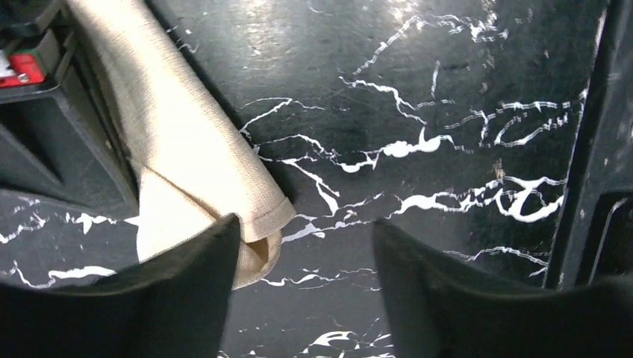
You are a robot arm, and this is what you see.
Where along the depth axis is the point at (x=257, y=25), counting from the camera? No need to be exact. Answer in a sentence.
The depth of the point at (x=257, y=25) is 15 cm.
Where along the depth axis is the point at (x=321, y=290), counting from the camera? No need to be exact. Answer in a sentence.
The depth of the point at (x=321, y=290) is 21 cm.
Where along the depth axis is the point at (x=81, y=101), counting from the camera? No need to be exact. Answer in a sentence.
The depth of the point at (x=81, y=101) is 12 cm.
Where along the depth axis is the point at (x=237, y=75), counting from the camera? No need to be exact. Answer in a sentence.
The depth of the point at (x=237, y=75) is 16 cm.
Where along the depth axis is the point at (x=469, y=68), counting from the camera? No need to be exact. Answer in a sentence.
The depth of the point at (x=469, y=68) is 15 cm.
Where along the depth axis is the point at (x=266, y=298), counting from the camera? No need to be exact. Answer in a sentence.
The depth of the point at (x=266, y=298) is 21 cm.
How much distance separates the camera from the point at (x=331, y=280)? No need to be exact. Answer in a sentence.
In this image, the depth of the point at (x=331, y=280) is roughly 20 cm.
How far would I have to move to get from the point at (x=257, y=25) to the point at (x=321, y=290) in a straight line? No need to be exact. Reply in plain English.
Straight-line distance, the point at (x=257, y=25) to the point at (x=321, y=290): 16 cm.
